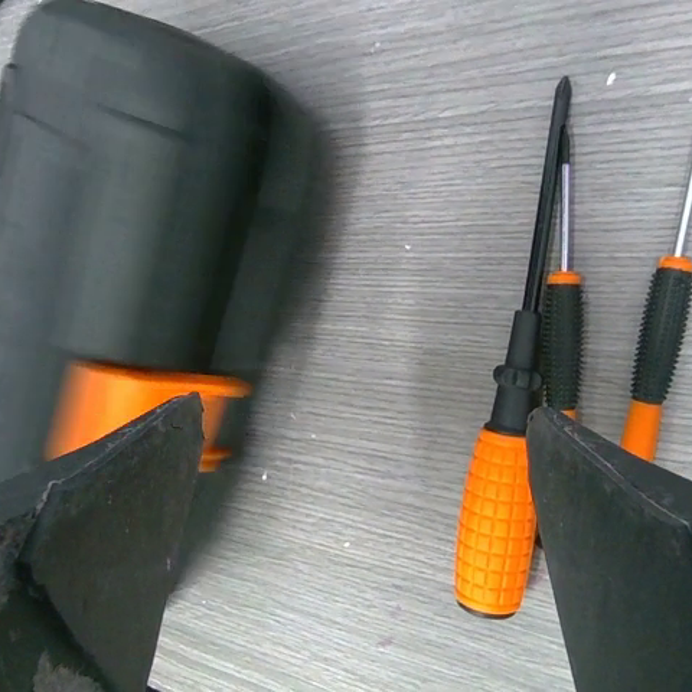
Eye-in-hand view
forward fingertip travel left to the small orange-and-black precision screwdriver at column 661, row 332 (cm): 4
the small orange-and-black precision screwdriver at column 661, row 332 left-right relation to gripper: right
